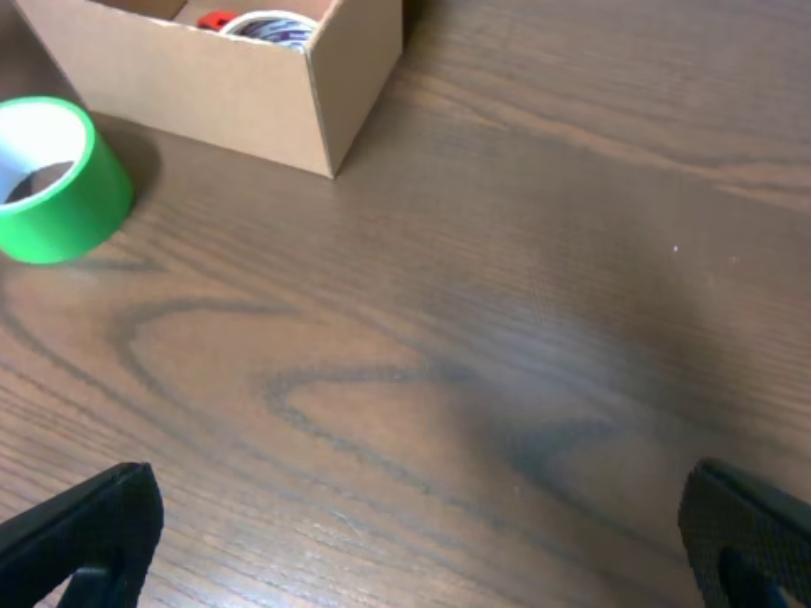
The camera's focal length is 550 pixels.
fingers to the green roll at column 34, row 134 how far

370 millimetres.

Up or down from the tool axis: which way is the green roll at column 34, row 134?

Up.

